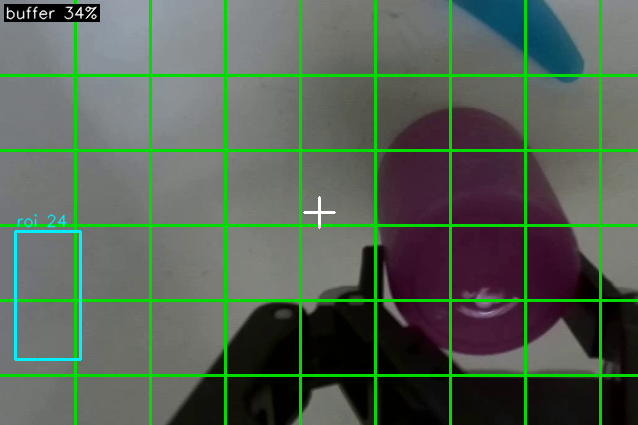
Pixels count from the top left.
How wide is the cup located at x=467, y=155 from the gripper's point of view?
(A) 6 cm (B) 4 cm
(A)
